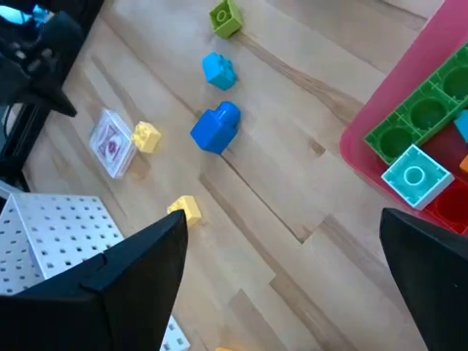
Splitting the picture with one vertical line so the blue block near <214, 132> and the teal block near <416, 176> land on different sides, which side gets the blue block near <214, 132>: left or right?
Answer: left
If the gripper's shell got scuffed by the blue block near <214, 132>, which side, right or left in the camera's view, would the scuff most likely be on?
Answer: left
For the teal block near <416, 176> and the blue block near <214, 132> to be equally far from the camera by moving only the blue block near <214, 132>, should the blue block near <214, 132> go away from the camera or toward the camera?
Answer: toward the camera
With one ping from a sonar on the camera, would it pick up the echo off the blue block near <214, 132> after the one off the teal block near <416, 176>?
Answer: yes
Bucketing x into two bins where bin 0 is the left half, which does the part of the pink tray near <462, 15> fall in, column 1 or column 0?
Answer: column 1
